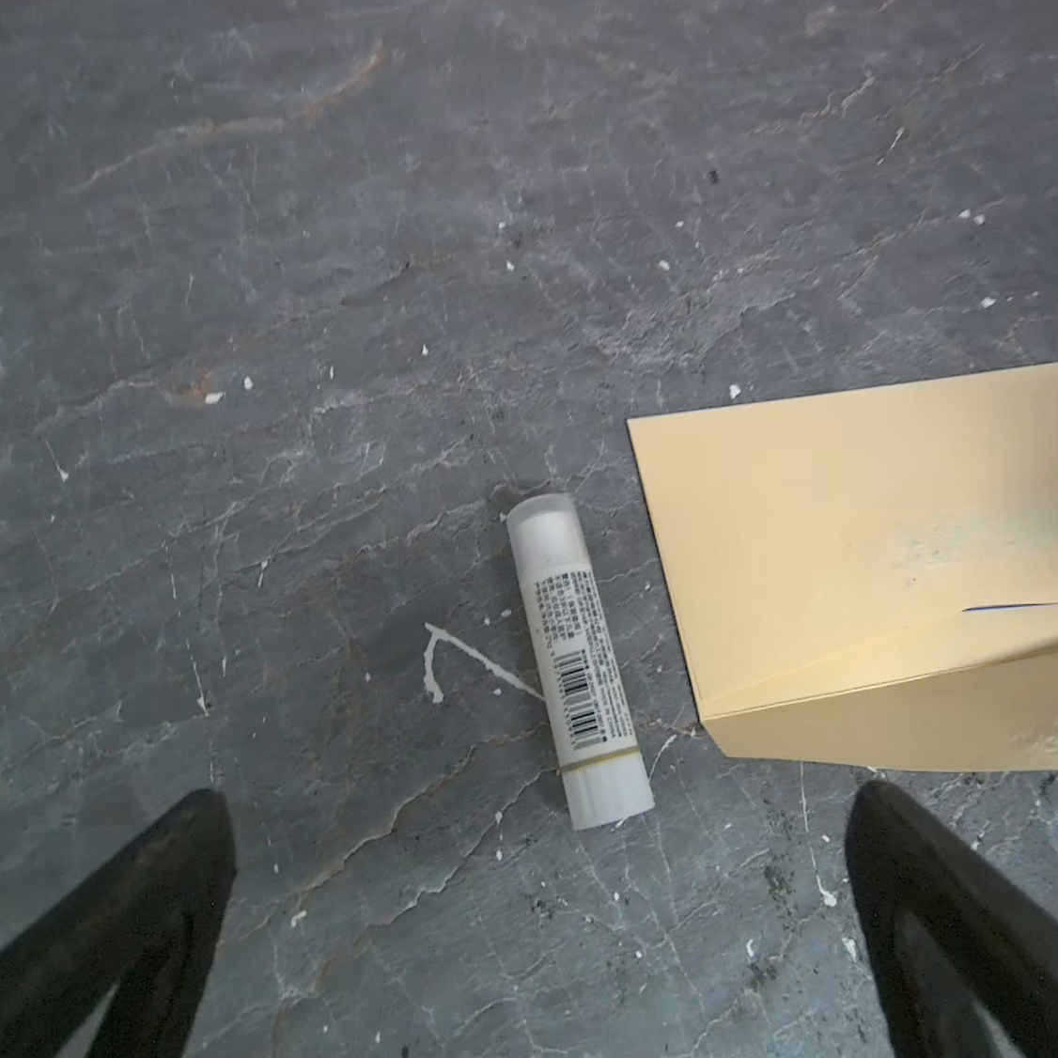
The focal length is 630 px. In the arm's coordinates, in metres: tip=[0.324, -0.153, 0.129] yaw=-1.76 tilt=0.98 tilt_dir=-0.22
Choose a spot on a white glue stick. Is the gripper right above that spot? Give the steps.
White glue stick: at (575, 660)
Where the gripper would land: (516, 847)
Offset right in the image ≈ 0.017 m
Offset up in the image ≈ 0.047 m
Image right, in the arm's axes = (cos(yaw), sin(yaw)) = (cos(-1.76), sin(-1.76)) = (-0.188, -0.982)
Image up, in the arm's axes = (-sin(yaw), cos(yaw)) = (0.982, -0.188)
Move = offset right · image right + offset up · image up = 0.017 · (-0.188, -0.982) + 0.047 · (0.982, -0.188) = (0.043, -0.026) m
Goal = tip + move = (0.324, -0.153) + (0.043, -0.026) = (0.367, -0.179) m
Distance to move = √(0.043² + (-0.026)²) = 0.050 m
Lined up (within 0.02 m)? 0.050 ≥ 0.02, so no
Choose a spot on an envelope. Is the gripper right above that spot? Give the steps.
Envelope: at (957, 593)
Where the gripper would land: (516, 847)
Offset right in the image ≈ 0.164 m
Offset up in the image ≈ 0.075 m
Image right, in the arm's axes = (cos(yaw), sin(yaw)) = (cos(-1.76), sin(-1.76)) = (-0.188, -0.982)
Image up, in the arm's axes = (-sin(yaw), cos(yaw)) = (0.982, -0.188)
Move = offset right · image right + offset up · image up = 0.164 · (-0.188, -0.982) + 0.075 · (0.982, -0.188) = (0.043, -0.175) m
Goal = tip + move = (0.324, -0.153) + (0.043, -0.175) = (0.367, -0.328) m
Distance to move = √(0.043² + (-0.175)²) = 0.180 m
Lined up (within 0.02 m)? 0.180 ≥ 0.02, so no
